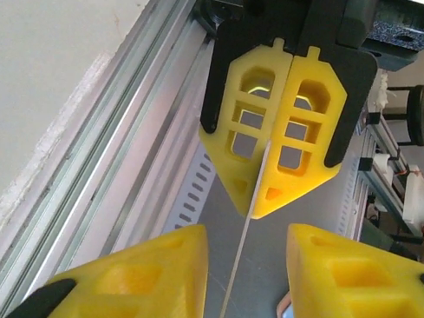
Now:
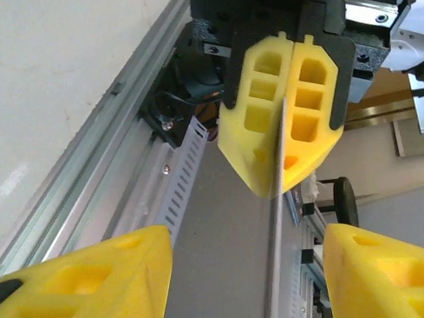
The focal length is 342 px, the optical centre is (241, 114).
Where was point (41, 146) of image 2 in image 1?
[92, 49]
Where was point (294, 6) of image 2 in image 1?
moved
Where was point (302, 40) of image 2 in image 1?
moved
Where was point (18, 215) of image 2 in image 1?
[76, 114]
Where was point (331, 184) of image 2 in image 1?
[406, 92]
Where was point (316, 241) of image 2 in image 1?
[377, 150]
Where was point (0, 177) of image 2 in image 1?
[56, 79]
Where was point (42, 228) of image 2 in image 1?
[99, 126]
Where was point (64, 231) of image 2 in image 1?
[120, 130]
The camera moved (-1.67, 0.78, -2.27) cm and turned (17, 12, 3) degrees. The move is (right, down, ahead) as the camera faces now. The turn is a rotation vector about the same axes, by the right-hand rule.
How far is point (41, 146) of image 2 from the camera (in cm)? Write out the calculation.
Same point in image 1: (92, 49)
Lens distortion: small
Without the rotation = (92, 49) rotated by (-17, -12, -3) degrees = (-3, 161)
Shift in x = -3 - 41 = -44 px
Pixels from centre = -3 - 241 = -244 px
Depth = (focal length · move right - pixels from centre · move ahead) / shift = (342 · (-1.67) - (-244) · (-2.27)) / (-44) = (-571.14 - 553.88) / (-44) = -1125.02 / (-44) = 25.6 cm
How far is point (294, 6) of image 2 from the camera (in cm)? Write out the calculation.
Same point in image 1: it moved, so can't triangulate
Depth ≈ 15.0 cm
